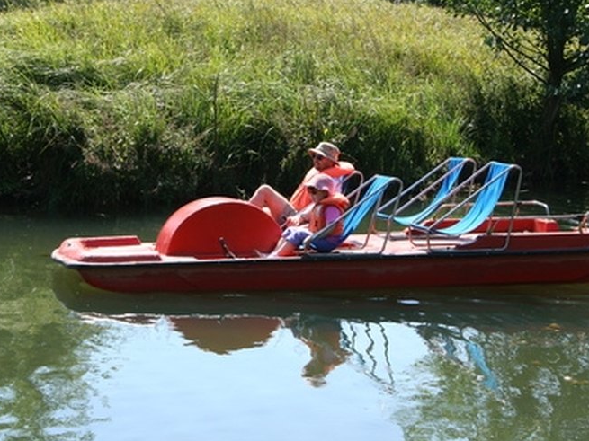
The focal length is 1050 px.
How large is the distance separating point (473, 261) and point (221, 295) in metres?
2.56

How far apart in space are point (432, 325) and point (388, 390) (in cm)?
189

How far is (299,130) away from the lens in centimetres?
1565

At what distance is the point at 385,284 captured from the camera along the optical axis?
34.3ft

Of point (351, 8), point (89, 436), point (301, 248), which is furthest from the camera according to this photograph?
point (351, 8)

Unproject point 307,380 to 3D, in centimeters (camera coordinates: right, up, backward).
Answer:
(10, -120, -790)

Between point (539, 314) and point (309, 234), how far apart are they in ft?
7.54

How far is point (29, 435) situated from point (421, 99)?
1269 cm

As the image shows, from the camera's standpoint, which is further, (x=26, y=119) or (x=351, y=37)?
(x=351, y=37)

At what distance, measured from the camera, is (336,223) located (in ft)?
32.9

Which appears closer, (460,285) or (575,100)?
(460,285)

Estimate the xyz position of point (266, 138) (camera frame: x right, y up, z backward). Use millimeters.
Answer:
(-412, 1209, -15548)

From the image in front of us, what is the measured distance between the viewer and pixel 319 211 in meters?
10.1

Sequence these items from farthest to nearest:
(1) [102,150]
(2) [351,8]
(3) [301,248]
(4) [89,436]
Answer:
(2) [351,8] > (1) [102,150] > (3) [301,248] > (4) [89,436]

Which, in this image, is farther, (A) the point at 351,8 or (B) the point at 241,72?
(A) the point at 351,8

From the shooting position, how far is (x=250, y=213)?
33.7ft

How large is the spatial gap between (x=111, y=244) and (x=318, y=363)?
3100 millimetres

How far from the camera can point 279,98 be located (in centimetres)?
1611

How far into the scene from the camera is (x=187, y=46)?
18519mm

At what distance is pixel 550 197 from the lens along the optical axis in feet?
56.5

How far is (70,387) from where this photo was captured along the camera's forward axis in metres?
7.62

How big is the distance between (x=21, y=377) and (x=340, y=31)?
1509 centimetres

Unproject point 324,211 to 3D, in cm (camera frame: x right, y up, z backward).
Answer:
(28, 9, -1008)
